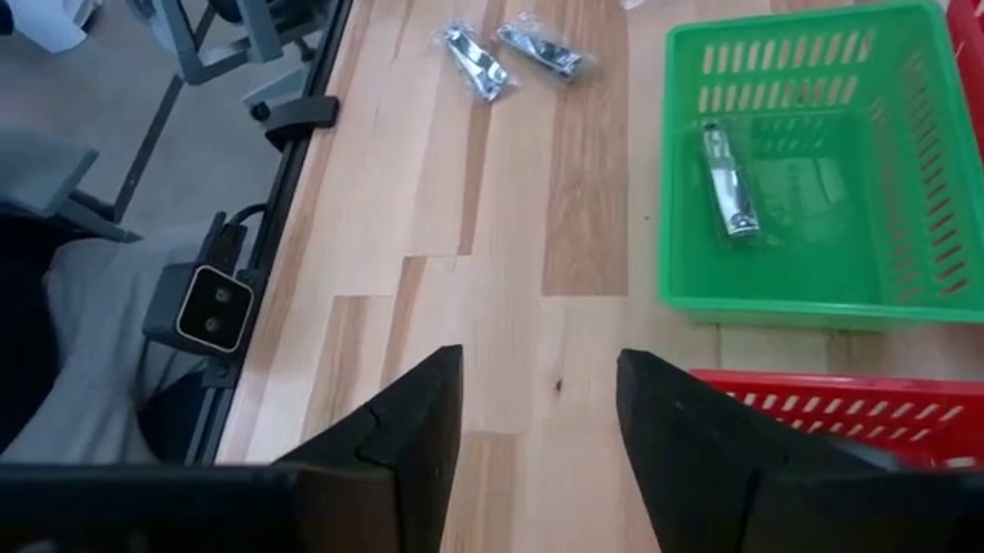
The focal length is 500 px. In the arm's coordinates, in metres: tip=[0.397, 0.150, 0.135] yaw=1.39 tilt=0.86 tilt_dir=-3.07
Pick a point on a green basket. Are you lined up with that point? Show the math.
Green basket: pixel (827, 85)
Going straight down, the gripper lands at: (599, 451)
Gap right in the picture ≈ 0.137 m
Gap up in the picture ≈ 0.173 m
Picture right, in the arm's axes = (cos(yaw), sin(yaw)) = (cos(1.39), sin(1.39)) = (0.180, 0.984)
Picture up, in the arm's axes = (-sin(yaw), cos(yaw)) = (-0.984, 0.180)
Move = gap right · picture right + gap up · picture up = 0.137 · (0.180, 0.984) + 0.173 · (-0.984, 0.180) = (-0.146, 0.166) m
Target = tip + move = (0.397, 0.150) + (-0.146, 0.166) = (0.251, 0.316) m
Length of the move = √((-0.146)² + 0.166²) = 0.221 m
Lined up (within 0.02 m)? 0.221 ≥ 0.02, so no
